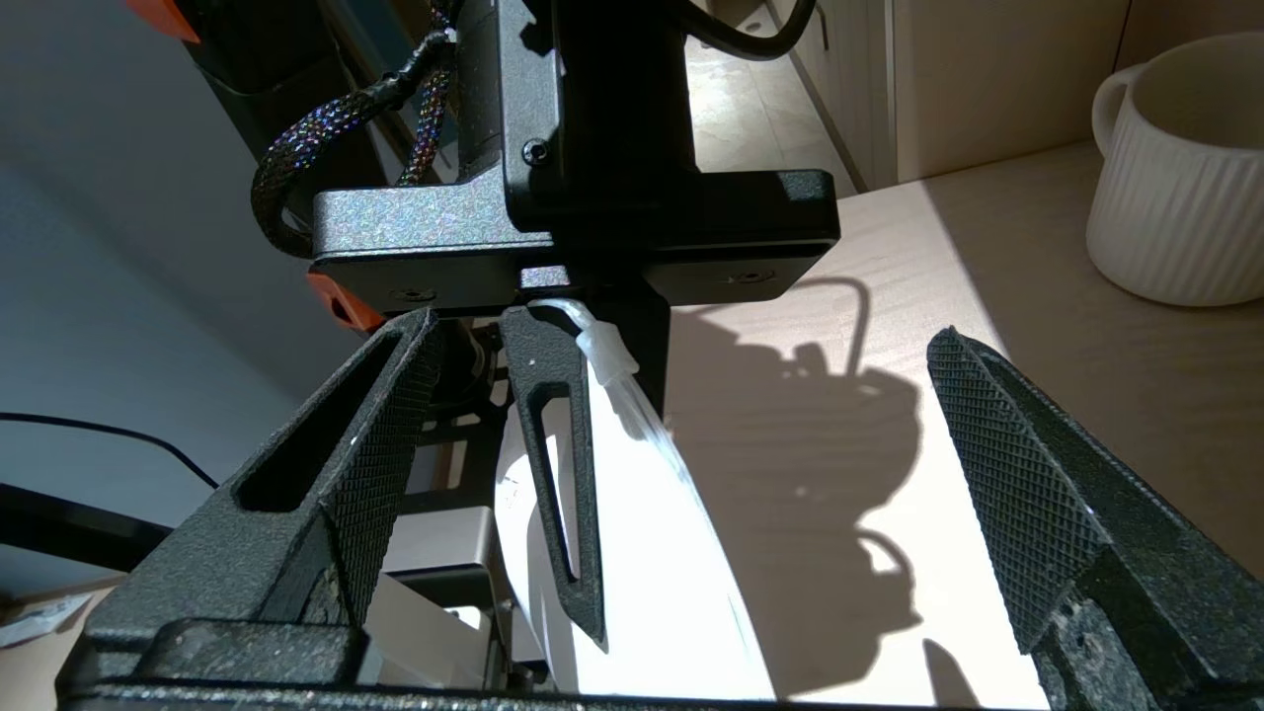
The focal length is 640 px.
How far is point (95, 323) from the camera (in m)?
0.858
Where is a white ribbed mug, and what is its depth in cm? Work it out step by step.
Position in the image: (1176, 197)
Edges: (1174, 47), (1174, 305)
Size in the image = 305 − 47 = 258 px
Real size ≈ 12.4 cm
Depth = focal length × real size ÷ size in the image = 640 × 12.4 ÷ 258 = 30.8 cm
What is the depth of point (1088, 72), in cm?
38.6
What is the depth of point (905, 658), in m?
0.257
